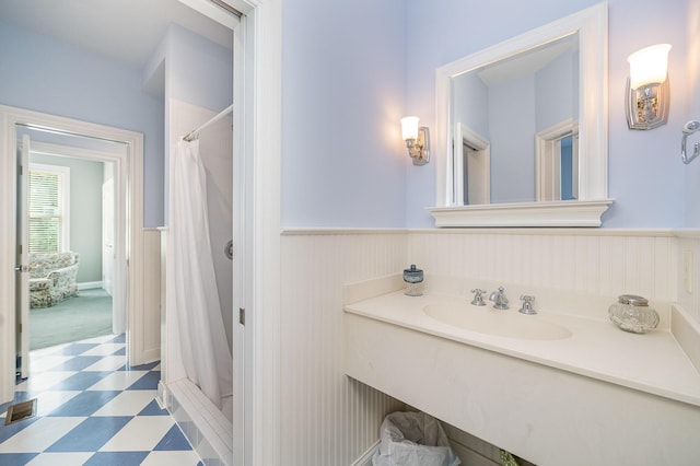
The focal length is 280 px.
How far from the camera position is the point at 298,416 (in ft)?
3.56

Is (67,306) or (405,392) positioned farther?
(67,306)

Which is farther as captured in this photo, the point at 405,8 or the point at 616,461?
the point at 405,8

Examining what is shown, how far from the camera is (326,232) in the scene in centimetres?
118

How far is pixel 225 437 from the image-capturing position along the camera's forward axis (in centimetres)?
140

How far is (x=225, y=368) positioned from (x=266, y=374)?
1240mm

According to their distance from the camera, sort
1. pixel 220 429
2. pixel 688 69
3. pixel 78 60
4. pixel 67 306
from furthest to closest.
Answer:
pixel 67 306
pixel 78 60
pixel 220 429
pixel 688 69

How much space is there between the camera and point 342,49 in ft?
4.25

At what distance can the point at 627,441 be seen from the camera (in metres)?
0.66

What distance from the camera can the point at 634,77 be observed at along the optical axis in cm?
97

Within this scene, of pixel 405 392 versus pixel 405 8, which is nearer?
pixel 405 392

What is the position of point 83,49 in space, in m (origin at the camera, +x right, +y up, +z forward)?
(-2.14, 1.47, 2.22)

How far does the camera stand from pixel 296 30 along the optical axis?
111 cm

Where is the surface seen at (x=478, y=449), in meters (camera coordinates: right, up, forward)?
(0.64, -1.08, 1.38)

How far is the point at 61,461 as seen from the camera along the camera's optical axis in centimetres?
139

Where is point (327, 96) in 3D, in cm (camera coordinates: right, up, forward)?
(-10, 60, 123)

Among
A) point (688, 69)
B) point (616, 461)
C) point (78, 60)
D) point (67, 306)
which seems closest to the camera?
point (616, 461)

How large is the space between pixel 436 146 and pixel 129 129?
2.63m

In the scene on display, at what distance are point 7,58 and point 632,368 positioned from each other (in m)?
3.69

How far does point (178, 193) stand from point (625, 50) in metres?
2.40

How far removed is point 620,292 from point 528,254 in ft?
1.09

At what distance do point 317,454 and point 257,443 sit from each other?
0.31 m

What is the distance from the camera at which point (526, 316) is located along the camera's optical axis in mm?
1195
